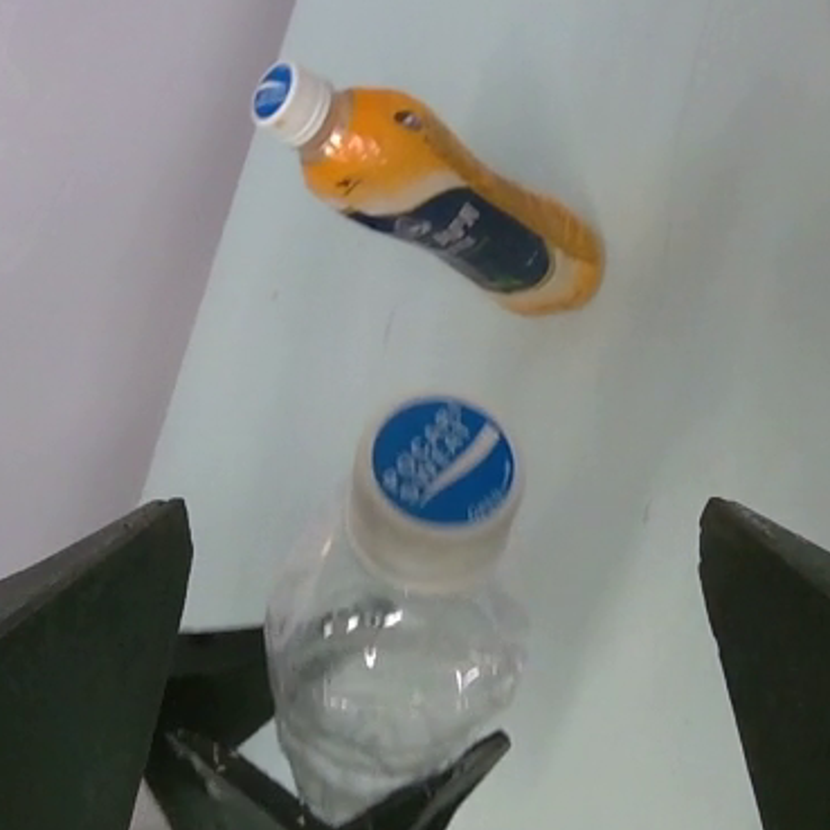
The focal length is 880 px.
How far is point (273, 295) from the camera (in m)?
0.710
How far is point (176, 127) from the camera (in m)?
0.791
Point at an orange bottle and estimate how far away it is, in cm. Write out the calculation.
Position in the image: (381, 160)
Opposite edges: (397, 238), (456, 140)
Apparent span = √((456 - 397)² + (238 - 140)²) = 114 px
Physical span ≈ 5.2 cm
Depth = focal length · physical span / apparent span = 880 · 5.2 / 114 = 40.1 cm
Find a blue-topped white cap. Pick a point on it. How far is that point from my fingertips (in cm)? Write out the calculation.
Where the fingertips would meet: at (441, 523), depth ≈ 14.9 cm
Blue-topped white cap: at (435, 468), depth ≈ 14.9 cm
Ahead = object depth - fingertip depth = 14.9 - 14.9 = 0.0 cm
Right of the fingertips ≈ -0.1 cm
Down from the fingertips ≈ -0.9 cm
Straight-line distance = √(ahead² + right² + down²) = √(0.0² + (-0.1)² + (-0.9)²) = 0.9 cm
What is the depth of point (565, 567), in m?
0.478
